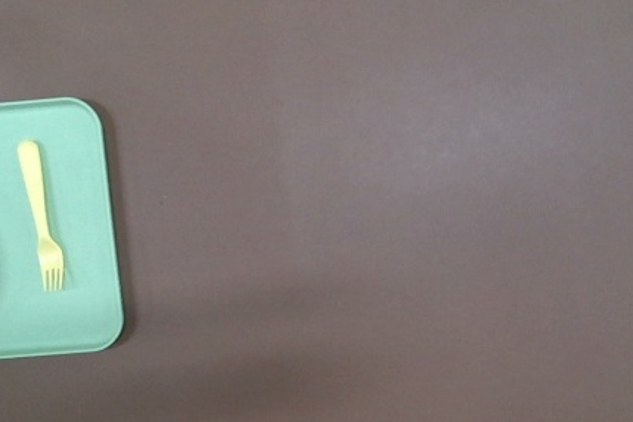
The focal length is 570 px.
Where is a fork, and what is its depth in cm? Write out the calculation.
Pixel: (30, 161)
Edge pixels: (28, 140), (57, 289)
Size in the image = √((57 - 28)² + (289 - 140)²) = 152 px
Real size ≈ 15.8 cm
Distance from the camera = focal length · real size / size in the image = 570 · 15.8 / 152 = 59.2 cm
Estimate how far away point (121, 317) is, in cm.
60.4
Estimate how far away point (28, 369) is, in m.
0.613
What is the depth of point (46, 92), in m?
0.587
